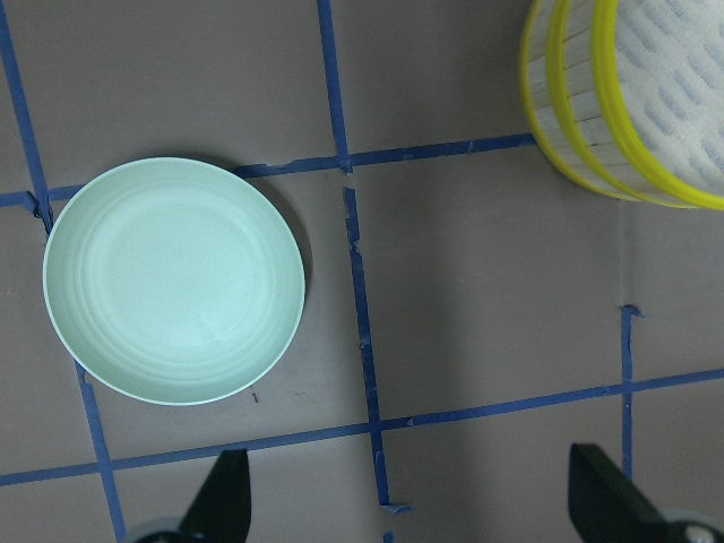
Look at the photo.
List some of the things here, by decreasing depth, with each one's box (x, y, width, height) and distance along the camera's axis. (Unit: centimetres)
1. light green plate: [43, 158, 261, 247], 43.8 cm
2. yellow white basket: [520, 0, 204, 209], 35.9 cm

